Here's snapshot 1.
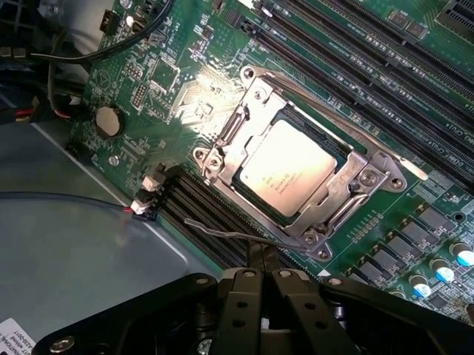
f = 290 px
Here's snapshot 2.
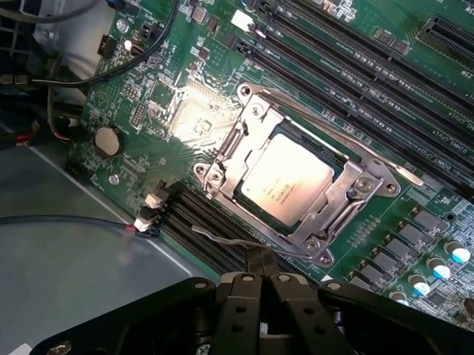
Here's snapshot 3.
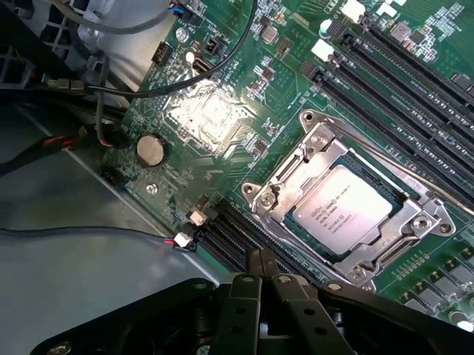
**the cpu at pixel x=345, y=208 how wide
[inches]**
1.7 inches.

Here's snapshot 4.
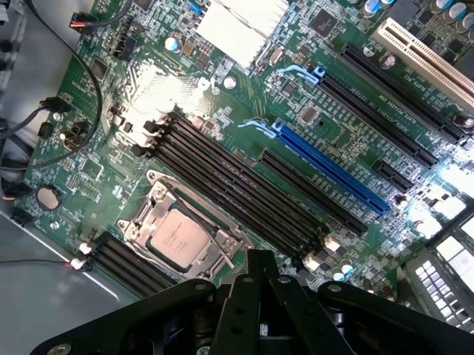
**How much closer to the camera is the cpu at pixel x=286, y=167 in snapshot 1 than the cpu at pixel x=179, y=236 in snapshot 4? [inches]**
3.0 inches.

